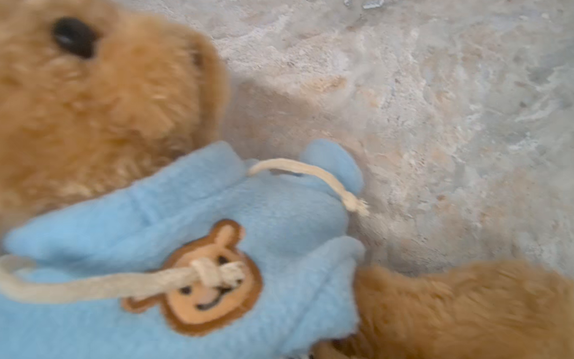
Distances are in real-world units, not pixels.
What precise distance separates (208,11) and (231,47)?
5.7cm

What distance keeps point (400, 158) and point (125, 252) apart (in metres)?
0.176

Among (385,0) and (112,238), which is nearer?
(112,238)

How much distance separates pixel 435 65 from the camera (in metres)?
0.234

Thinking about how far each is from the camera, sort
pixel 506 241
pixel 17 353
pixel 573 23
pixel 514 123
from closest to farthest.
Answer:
pixel 17 353 → pixel 506 241 → pixel 514 123 → pixel 573 23

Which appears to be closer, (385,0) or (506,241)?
(506,241)

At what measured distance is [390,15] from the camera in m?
0.264

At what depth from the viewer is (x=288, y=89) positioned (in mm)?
244

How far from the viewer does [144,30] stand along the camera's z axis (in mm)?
113

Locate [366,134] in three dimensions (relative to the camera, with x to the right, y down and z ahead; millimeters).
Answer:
(59, -30, 215)

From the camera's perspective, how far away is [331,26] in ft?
0.882

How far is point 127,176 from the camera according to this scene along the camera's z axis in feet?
0.354

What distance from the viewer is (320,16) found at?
27.6cm

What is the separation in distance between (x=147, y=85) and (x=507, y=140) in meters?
0.223

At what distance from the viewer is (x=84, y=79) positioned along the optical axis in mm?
106

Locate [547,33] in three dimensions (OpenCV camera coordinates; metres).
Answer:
(0.205, -0.106, 0.233)

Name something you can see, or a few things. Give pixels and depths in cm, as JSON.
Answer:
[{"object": "light blue hoodie", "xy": [77, 352], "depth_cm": 8.5}, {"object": "teddy bear", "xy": [32, 88], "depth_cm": 10.1}]

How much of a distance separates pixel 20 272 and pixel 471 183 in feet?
0.766
